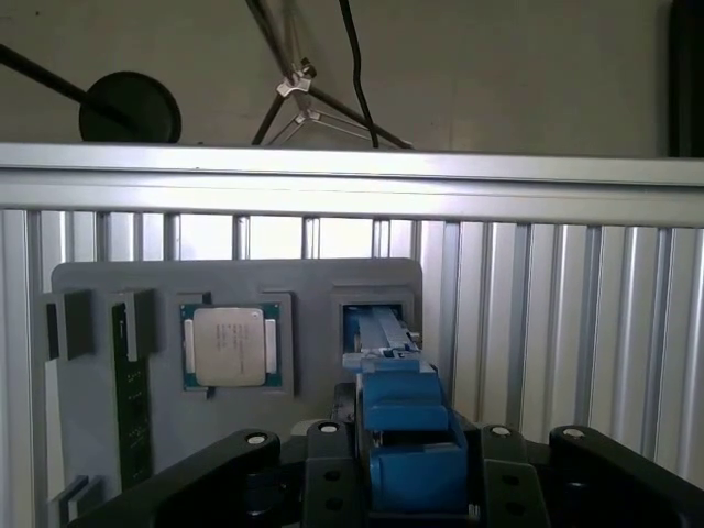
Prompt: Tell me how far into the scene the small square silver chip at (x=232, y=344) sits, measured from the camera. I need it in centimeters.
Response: 22.7 cm.

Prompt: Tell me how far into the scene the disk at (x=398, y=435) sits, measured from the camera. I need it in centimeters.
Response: 11.0 cm.

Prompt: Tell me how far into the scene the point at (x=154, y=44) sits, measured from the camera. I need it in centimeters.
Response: 104.9 cm.

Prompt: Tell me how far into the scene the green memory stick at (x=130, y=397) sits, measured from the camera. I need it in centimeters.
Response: 22.5 cm.

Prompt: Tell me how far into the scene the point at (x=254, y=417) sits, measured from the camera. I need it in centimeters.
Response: 24.3 cm.

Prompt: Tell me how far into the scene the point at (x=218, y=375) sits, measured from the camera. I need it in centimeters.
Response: 22.9 cm.

